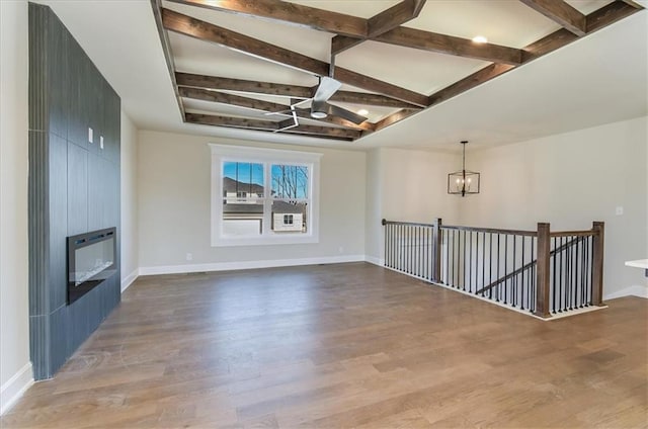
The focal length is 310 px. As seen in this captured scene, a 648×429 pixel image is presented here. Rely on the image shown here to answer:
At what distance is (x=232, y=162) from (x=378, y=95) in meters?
3.18

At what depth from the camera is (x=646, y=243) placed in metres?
4.29

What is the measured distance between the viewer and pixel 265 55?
2.72 metres

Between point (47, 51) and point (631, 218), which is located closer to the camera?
point (47, 51)

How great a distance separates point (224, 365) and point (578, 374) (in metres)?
2.61

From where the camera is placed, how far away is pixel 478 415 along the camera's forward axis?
6.03 ft

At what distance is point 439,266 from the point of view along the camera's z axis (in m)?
4.96

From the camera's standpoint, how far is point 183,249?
559 cm

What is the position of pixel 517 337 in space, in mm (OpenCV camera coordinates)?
(1804, 1145, 2906)

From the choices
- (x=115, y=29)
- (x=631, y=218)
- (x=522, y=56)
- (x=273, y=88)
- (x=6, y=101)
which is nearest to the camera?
(x=6, y=101)

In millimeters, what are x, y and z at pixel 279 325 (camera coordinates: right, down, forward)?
(-447, 1126, 3172)

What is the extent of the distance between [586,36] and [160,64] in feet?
11.4

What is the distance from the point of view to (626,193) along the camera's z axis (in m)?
4.46

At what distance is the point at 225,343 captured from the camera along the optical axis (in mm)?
2748

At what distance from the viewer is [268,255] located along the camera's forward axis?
6.18m

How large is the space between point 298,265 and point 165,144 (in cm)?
329

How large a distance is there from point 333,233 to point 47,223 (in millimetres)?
5038

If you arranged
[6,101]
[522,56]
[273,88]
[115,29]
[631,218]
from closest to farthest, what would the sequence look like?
1. [6,101]
2. [115,29]
3. [522,56]
4. [273,88]
5. [631,218]

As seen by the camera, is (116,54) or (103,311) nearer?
(116,54)

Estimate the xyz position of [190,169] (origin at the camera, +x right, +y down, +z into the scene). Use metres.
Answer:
(-2.38, -0.81, 5.59)

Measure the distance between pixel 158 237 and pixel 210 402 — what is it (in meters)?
4.17

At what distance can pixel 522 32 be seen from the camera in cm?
259

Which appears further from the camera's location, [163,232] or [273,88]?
[163,232]
